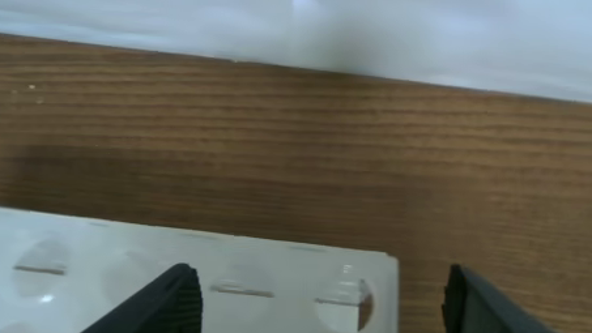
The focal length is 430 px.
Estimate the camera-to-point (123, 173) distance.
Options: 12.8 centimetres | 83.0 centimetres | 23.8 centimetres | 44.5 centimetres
23.8 centimetres
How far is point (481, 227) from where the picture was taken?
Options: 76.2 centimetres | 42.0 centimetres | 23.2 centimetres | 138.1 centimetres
23.2 centimetres
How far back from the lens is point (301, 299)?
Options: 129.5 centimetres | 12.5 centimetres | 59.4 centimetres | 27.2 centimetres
12.5 centimetres
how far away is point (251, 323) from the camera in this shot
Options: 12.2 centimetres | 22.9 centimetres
12.2 centimetres
